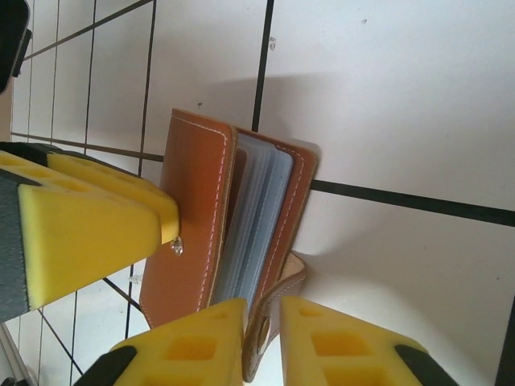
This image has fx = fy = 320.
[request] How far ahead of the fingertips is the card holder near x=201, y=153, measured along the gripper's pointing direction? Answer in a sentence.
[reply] Only counting the approach direction, the card holder near x=201, y=153 is forward of the fingertip plane by 40 mm.
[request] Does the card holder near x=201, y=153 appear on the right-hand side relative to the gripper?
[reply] No.
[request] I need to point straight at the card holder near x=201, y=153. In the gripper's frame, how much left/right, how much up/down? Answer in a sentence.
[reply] The in-plane displacement from the gripper axis to the card holder near x=201, y=153 amounts to 22 mm left and 35 mm up.
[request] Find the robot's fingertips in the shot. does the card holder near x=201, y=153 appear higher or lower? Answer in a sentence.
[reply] The card holder near x=201, y=153 is higher in the shot.
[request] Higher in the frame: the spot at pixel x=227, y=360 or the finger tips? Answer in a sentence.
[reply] In the frame, the finger tips appear higher than the spot at pixel x=227, y=360.
